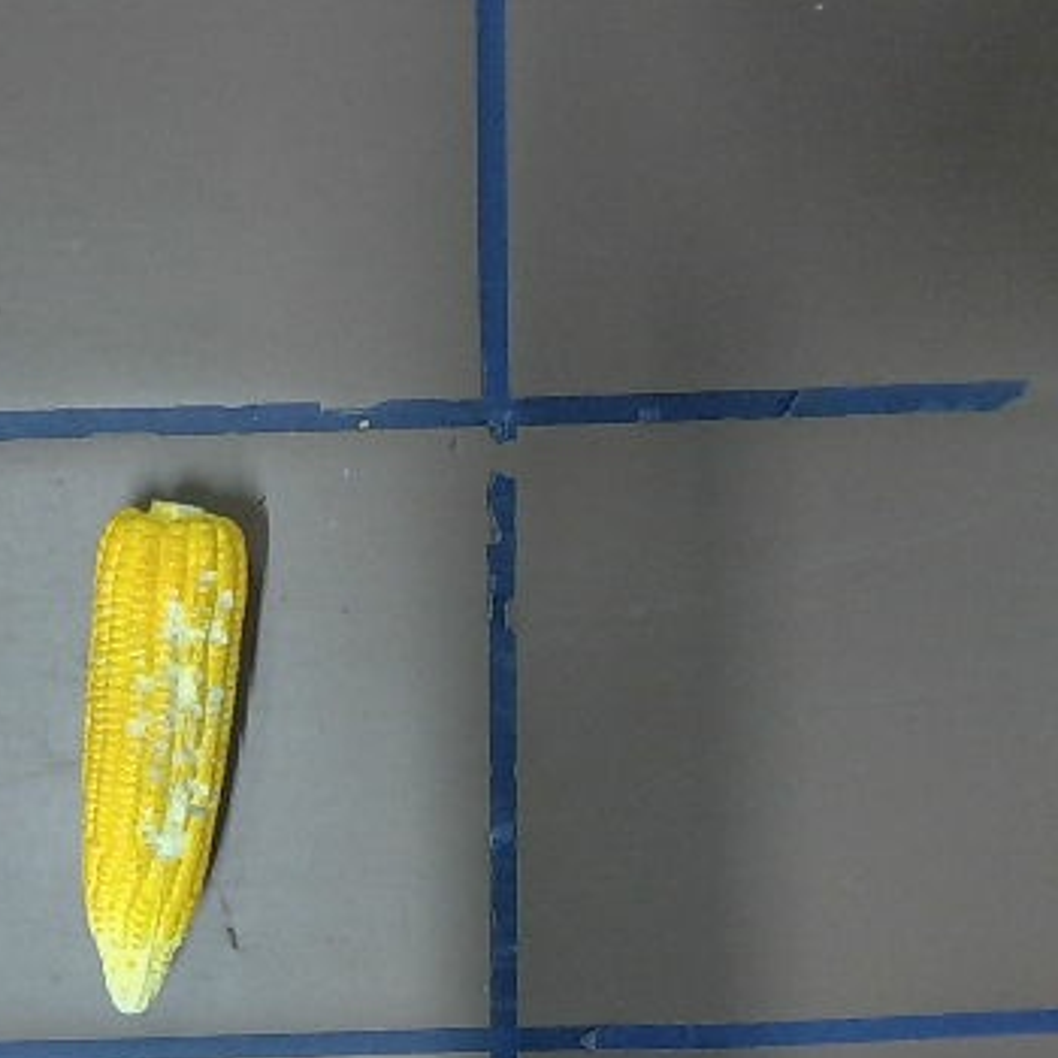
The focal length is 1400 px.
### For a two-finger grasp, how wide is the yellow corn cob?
1.9 inches

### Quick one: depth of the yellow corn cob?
18.2 inches

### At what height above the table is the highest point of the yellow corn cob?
1.7 inches

